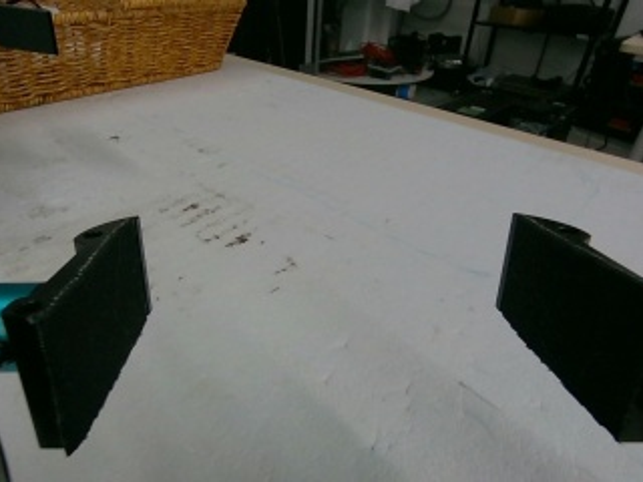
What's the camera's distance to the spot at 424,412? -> approx. 6in
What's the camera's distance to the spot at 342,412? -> approx. 6in
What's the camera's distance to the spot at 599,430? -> approx. 6in
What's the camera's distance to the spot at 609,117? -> approx. 90in
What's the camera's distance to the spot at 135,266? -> approx. 4in
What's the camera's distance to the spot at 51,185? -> approx. 10in
